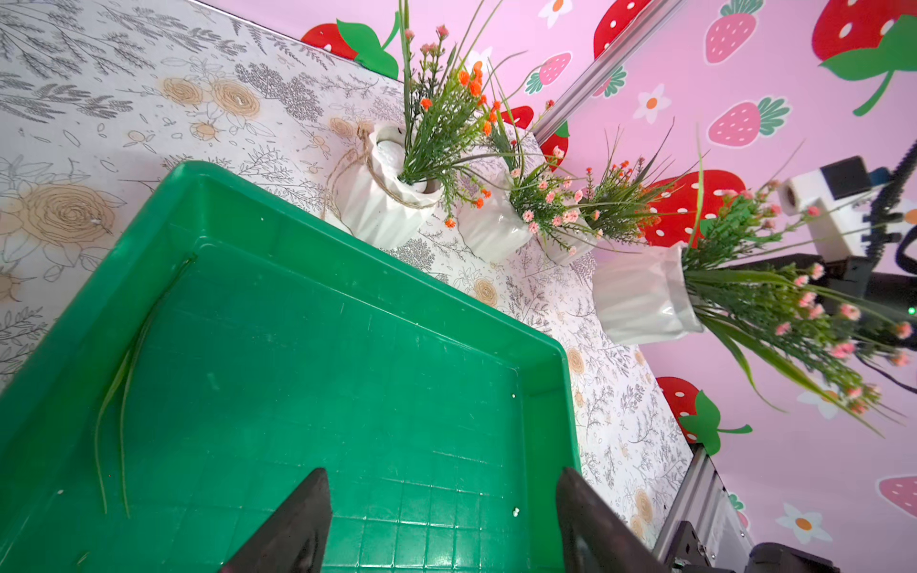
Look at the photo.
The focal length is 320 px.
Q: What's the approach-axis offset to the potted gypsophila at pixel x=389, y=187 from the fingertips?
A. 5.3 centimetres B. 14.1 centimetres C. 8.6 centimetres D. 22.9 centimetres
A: D. 22.9 centimetres
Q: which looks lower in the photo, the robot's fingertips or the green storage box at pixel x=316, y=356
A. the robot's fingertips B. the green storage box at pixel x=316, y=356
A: A. the robot's fingertips
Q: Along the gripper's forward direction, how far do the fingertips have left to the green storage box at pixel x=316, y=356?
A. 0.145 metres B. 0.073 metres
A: A. 0.145 metres
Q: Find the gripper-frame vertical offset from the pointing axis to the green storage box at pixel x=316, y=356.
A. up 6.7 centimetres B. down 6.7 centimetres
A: B. down 6.7 centimetres
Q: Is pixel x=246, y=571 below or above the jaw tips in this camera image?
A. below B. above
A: A. below
